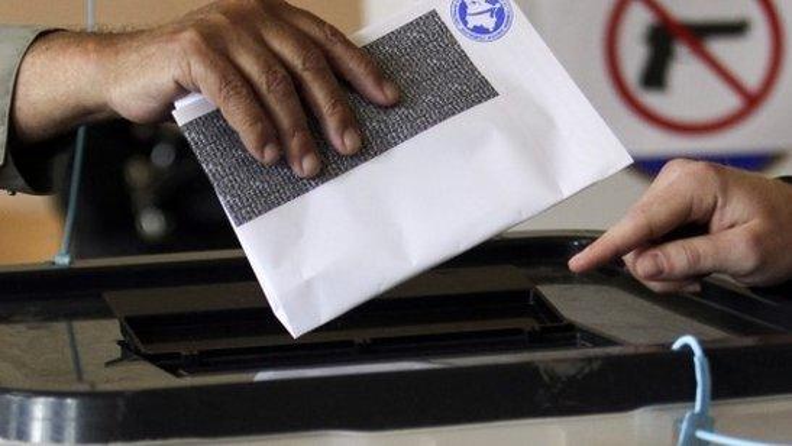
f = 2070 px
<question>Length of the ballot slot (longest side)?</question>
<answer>24.0 cm</answer>
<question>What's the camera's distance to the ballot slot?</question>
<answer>101.3 cm</answer>
